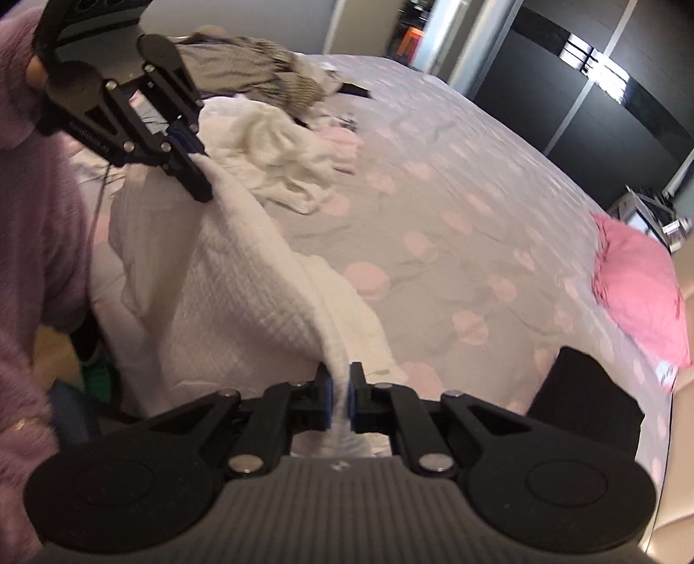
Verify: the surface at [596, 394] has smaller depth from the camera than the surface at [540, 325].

yep

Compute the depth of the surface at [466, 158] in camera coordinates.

~90.9 cm

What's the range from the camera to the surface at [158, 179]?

~18.1 cm

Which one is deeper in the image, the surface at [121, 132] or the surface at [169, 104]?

the surface at [169, 104]

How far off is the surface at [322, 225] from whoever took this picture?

~55.4 cm

